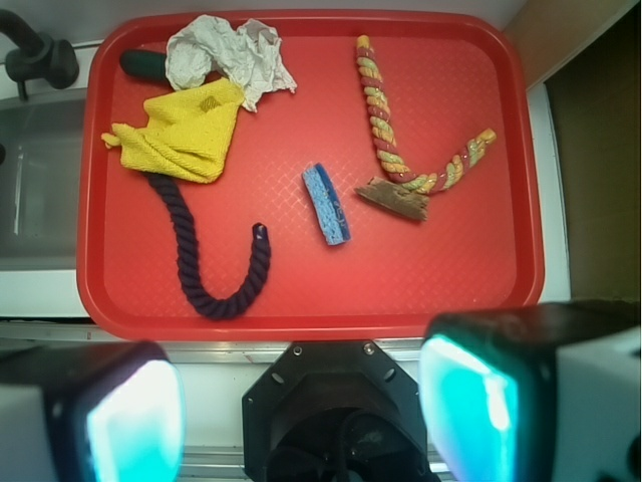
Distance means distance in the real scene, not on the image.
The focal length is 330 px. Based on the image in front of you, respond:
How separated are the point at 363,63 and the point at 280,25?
0.088m

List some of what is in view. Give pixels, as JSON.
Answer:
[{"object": "multicolored rope", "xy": [386, 131]}]

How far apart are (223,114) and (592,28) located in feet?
1.014

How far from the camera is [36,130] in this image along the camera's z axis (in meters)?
0.313

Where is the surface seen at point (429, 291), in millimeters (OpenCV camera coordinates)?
(112, 41, 293)

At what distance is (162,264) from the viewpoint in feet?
0.971

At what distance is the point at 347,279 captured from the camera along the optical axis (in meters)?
0.294

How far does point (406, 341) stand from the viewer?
28.9 centimetres

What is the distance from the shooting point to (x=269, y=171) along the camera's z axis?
11.92 inches

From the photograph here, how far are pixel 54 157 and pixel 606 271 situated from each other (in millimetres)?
525

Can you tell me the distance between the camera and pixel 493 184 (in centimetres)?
30.0

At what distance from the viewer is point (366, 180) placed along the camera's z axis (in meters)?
0.302

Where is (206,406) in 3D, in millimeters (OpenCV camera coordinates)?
(-89, 145, 294)

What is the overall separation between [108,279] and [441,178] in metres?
0.315

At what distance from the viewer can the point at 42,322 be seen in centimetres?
30.1
